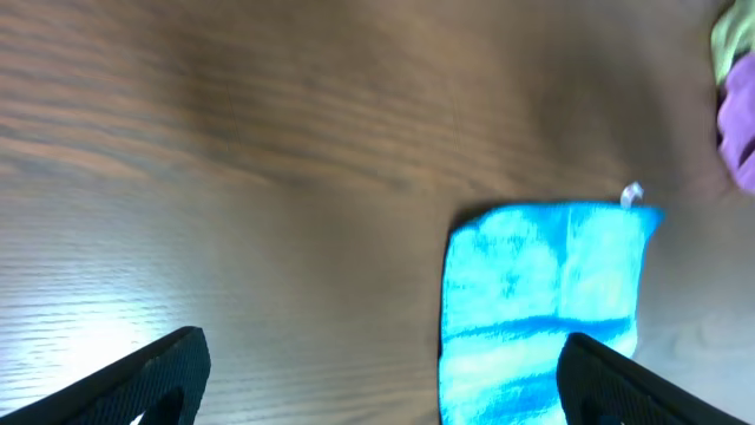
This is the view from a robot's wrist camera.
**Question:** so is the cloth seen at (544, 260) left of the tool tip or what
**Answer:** no

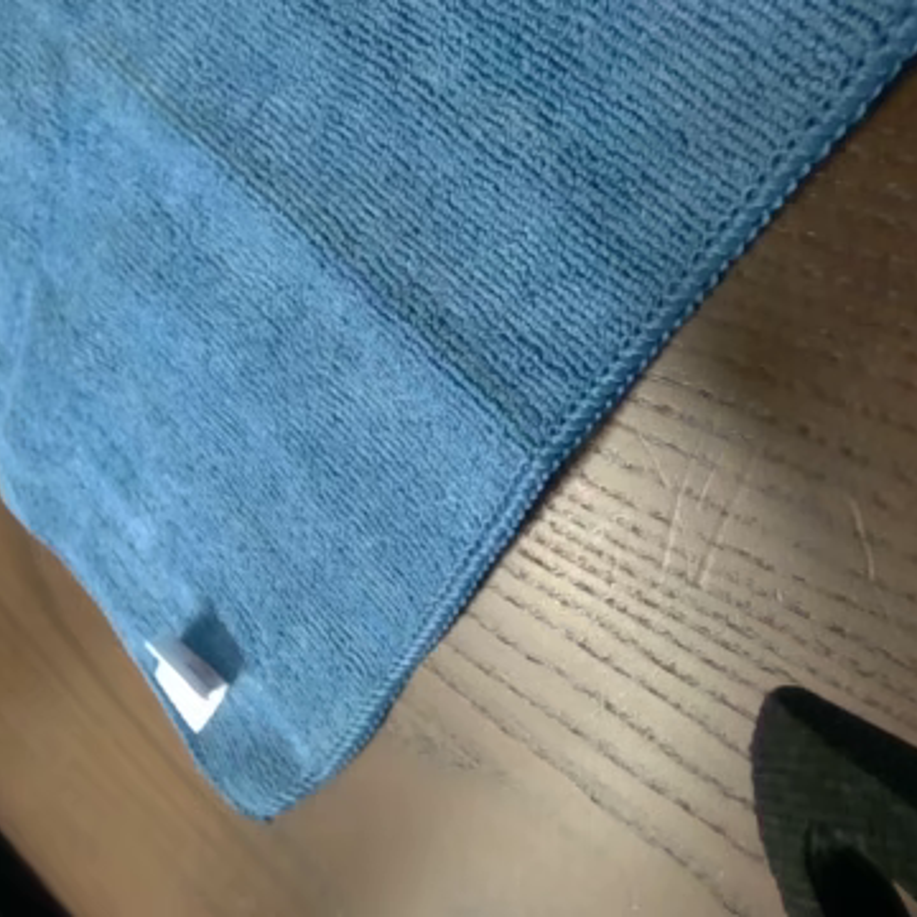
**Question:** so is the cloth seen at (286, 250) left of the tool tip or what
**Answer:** yes

